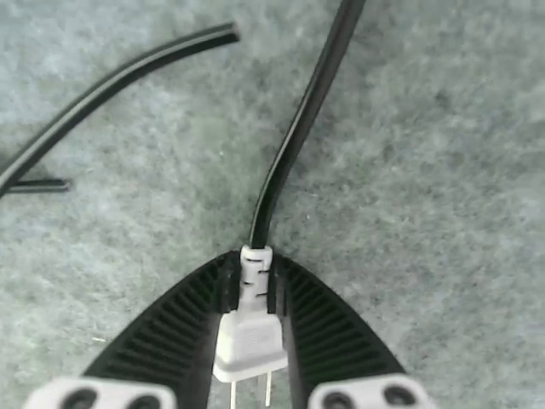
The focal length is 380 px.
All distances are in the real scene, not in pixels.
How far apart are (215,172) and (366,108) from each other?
46 millimetres

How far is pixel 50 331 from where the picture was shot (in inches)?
5.23

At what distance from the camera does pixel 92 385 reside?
0.072m

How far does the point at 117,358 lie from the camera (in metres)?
0.082

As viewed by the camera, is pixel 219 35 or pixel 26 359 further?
pixel 26 359

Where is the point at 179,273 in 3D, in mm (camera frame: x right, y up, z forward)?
(-32, -22, 123)

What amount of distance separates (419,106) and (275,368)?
93mm

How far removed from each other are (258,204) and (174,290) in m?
0.033

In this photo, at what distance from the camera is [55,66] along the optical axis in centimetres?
10.2

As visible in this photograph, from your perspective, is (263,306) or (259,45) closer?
(259,45)

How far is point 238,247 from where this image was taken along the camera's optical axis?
119 millimetres

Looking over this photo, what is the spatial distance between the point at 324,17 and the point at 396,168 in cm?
4.4

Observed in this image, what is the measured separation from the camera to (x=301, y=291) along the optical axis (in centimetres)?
10.6

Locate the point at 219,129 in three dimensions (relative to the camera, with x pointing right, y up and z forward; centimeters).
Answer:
(-1.7, 2.1, 10.7)

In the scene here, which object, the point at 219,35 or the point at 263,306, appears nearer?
the point at 219,35

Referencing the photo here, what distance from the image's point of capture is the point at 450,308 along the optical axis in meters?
0.124

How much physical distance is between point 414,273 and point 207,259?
65mm

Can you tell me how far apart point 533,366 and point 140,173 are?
144 mm

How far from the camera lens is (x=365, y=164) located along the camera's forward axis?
109 millimetres

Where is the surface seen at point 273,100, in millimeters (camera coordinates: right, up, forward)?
(-2, 28, 103)

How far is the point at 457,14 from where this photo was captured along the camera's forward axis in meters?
0.095
